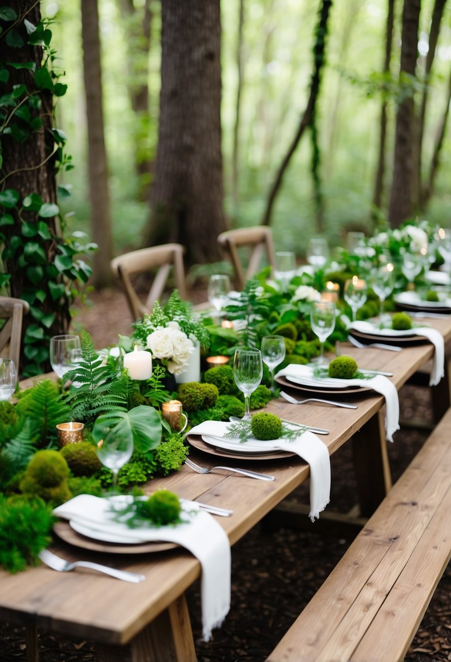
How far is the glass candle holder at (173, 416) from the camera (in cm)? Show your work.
Edges: (168, 401), (180, 433)
True span ~ 9.9 cm
Span in pixels = sqrt((180 - 168)**2 + (433 - 401)**2) = 34 px
Focal length ~ 660 px
Distance = focal length * true span / span in pixels = 660 * 9.9 / 34 = 192.2 cm
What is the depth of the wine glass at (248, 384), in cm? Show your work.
Edges: (248, 349), (248, 421)
True span ~ 20.4 cm
Span in pixels = 421 - 349 = 72 px
Distance = focal length * true span / span in pixels = 660 * 20.4 / 72 = 187.0 cm
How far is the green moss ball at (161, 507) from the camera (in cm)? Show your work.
Edges: (140, 510), (181, 510)
True span ~ 8.7 cm
Span in pixels = 181 - 140 = 41 px
Distance = focal length * true span / span in pixels = 660 * 8.7 / 41 = 140.0 cm
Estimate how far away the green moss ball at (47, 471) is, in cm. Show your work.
Edges: (26, 470), (69, 470)
True span ~ 9.5 cm
Span in pixels = 69 - 26 = 43 px
Distance = focal length * true span / span in pixels = 660 * 9.5 / 43 = 145.8 cm
